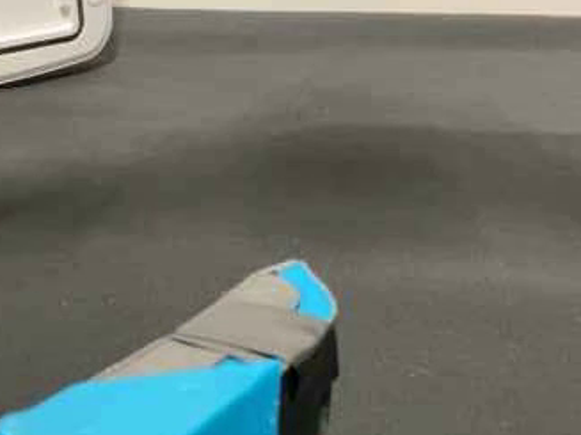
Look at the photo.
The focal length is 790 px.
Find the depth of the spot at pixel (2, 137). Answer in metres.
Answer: ~0.509 m
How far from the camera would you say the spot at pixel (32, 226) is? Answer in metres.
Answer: ~0.409 m
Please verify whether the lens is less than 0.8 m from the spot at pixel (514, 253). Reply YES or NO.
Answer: YES
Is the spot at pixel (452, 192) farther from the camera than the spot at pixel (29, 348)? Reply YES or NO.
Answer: YES
